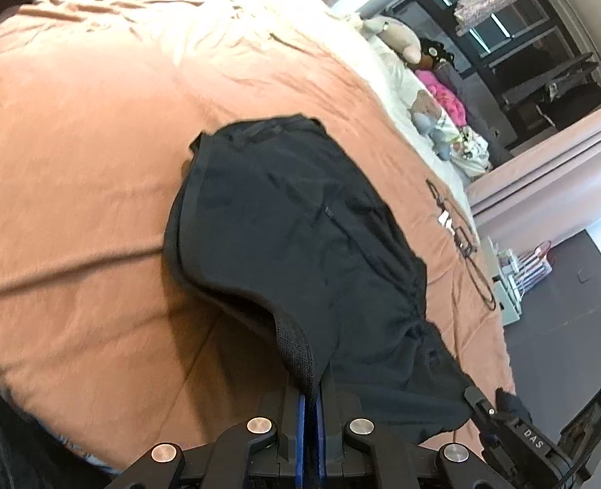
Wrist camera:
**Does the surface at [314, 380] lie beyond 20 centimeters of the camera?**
No.

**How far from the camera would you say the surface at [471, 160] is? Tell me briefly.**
Seen from the camera, the surface at [471, 160] lies at a depth of 151.5 centimeters.

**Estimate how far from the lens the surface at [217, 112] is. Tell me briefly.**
The distance between the lens and the surface at [217, 112] is 33.1 centimeters.

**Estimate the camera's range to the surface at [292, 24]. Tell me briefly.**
The depth of the surface at [292, 24] is 77.2 centimeters.

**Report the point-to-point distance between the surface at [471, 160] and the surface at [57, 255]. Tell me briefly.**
Straight-line distance, the surface at [471, 160] to the surface at [57, 255]: 183.5 centimeters.

